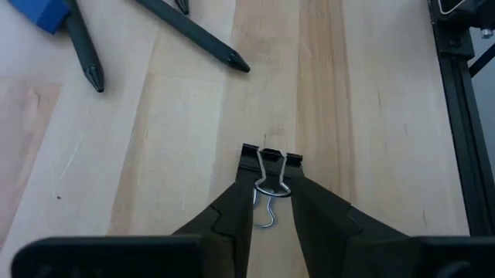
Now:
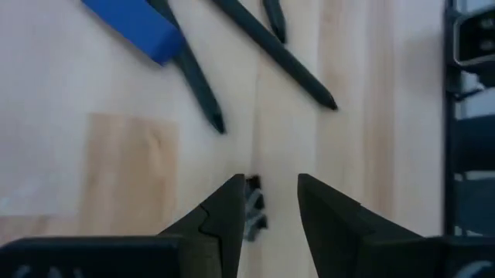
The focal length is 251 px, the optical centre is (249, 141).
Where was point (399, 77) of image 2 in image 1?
[357, 41]
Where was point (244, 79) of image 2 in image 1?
[139, 47]
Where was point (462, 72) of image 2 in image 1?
[467, 30]
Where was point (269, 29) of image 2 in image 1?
[173, 4]
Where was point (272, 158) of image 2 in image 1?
[162, 122]
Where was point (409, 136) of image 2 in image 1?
[385, 108]
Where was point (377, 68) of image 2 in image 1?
[317, 31]
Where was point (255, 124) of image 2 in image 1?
[146, 87]
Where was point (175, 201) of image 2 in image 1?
[37, 155]
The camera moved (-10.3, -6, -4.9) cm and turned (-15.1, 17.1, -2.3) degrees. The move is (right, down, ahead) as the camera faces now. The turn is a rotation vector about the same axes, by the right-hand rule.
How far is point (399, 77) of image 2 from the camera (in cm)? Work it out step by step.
In image 1: (357, 41)
Lens distortion: small
Corrected for the turn = (357, 41) rotated by (15.1, -17.1, 2.3) degrees = (290, -30)
Parallax in x = 290 - 399 = -109 px
Pixels from centre = 290 - 249 = 41 px
Depth = (focal length * move right - pixels from centre * move ahead) / parallax = (251 * (-10.3) - 41 * (-4.9)) / (-109) = (-2585.3 - (-200.9)) / (-109) = -2384.4 / (-109) = 21.9 cm
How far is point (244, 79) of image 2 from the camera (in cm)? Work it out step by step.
In image 1: (139, 47)
Lens distortion: small
Corrected for the turn = (139, 47) rotated by (15.1, -17.1, 2.3) degrees = (6, -83)
Parallax in x = 6 - 244 = -238 px
Pixels from centre = 6 - 249 = -243 px
Depth = (focal length * move right - pixels from centre * move ahead) / parallax = (251 * (-10.3) - (-243) * (-4.9)) / (-238) = (-2585.3 - 1190.7) / (-238) = -3776 / (-238) = 15.9 cm
